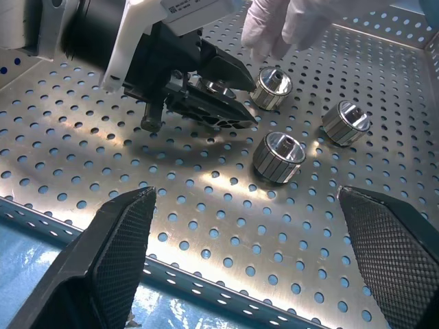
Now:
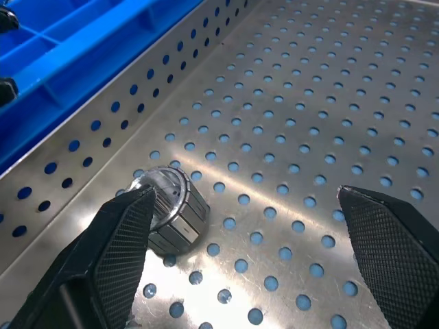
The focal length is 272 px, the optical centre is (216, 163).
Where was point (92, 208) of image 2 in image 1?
[37, 103]
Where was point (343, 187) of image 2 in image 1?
on the gripper
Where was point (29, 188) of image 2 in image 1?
out of view
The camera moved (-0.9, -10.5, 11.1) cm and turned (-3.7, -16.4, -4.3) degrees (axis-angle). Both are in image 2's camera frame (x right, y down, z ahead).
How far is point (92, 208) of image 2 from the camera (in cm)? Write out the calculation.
Match in image 1: (37, 103)
Lens distortion: small
Corrected for the turn = (37, 103) rotated by (3.7, 16.4, 4.3) degrees = (136, 84)
Disparity in y = 84 − 208 = -124 px
Pixels from centre = 84 − 163 = -79 px
Depth = (focal length × move down − pixels from centre × move ahead) / disparity = (272 × (-10.5) − (-79) × 11.1) / (-124) = (-2856 − (-876.9)) / (-124) = -1979.1 / (-124) = 16.0 cm
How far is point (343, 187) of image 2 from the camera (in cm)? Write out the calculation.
Match in image 1: it moves with the camera, so can't triangulate
Estimated depth ≈ 10.0 cm
